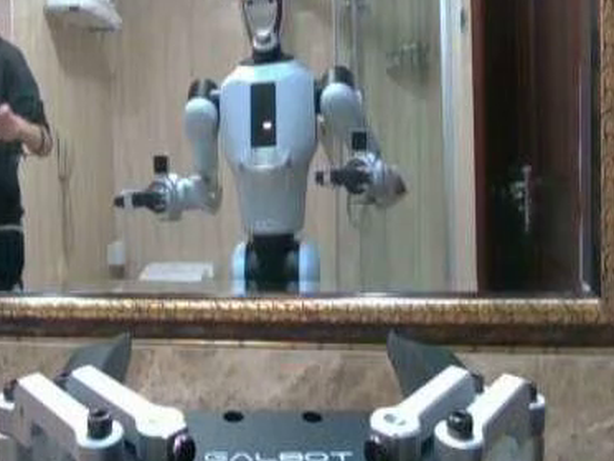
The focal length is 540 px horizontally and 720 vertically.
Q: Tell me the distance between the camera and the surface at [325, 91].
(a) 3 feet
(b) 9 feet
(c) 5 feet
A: c
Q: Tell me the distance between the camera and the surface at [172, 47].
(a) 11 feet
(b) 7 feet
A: a
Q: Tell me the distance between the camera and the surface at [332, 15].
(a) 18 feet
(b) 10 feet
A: b
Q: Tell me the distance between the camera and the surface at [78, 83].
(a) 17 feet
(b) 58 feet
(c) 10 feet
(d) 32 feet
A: c
